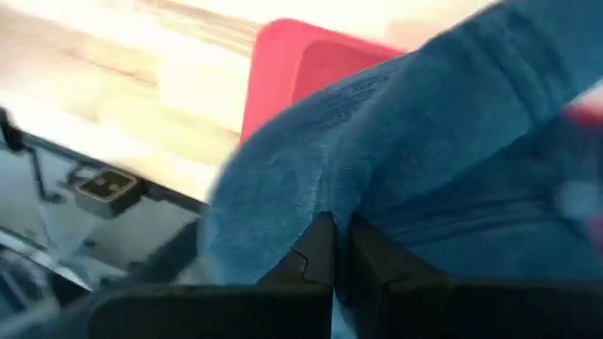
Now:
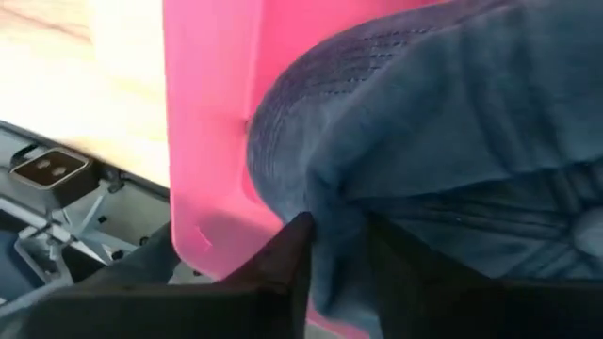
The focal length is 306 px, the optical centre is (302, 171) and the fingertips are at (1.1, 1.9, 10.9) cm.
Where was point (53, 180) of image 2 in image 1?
[111, 195]
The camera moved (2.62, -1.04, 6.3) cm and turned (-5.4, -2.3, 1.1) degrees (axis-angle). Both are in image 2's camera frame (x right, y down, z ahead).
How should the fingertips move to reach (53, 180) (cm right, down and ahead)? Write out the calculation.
Same point in image 1: (111, 195)
Lens distortion: small
With the camera's turn undone = (111, 195) rotated by (5.4, 2.3, -1.1) degrees = (128, 169)
Disparity in x = 128 − 53 = 75 px
Pixels from centre = 128 − 302 = -174 px
Depth = (focal length × move right − pixels from centre × move ahead) ÷ disparity = (306 × 2.62 − (-174) × 6.3) ÷ 75 = (801.72 − (-1096.2)) ÷ 75 = 1897.92 ÷ 75 = 25.3 cm
Right of the camera ≈ -20.9 cm
Down from the camera ≈ 0.8 cm
Offset = (right, down, depth) − fingertips = (-20.9, 0.8, 25.3) − (1.1, 1.9, 10.9) = (-22.0, -1.1, 14.4) cm
Between the fingers? no
